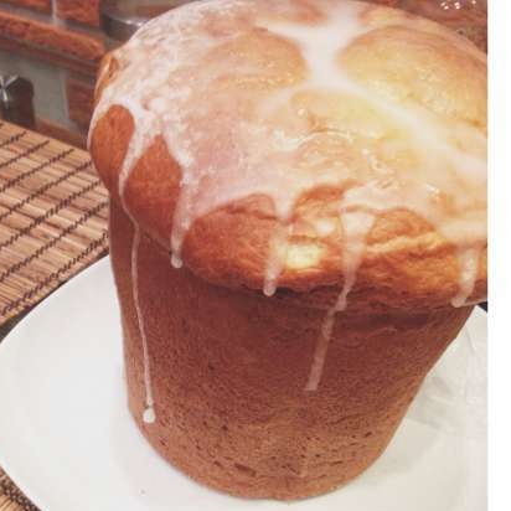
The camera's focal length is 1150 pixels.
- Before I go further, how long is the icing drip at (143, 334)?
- 7.5 cm
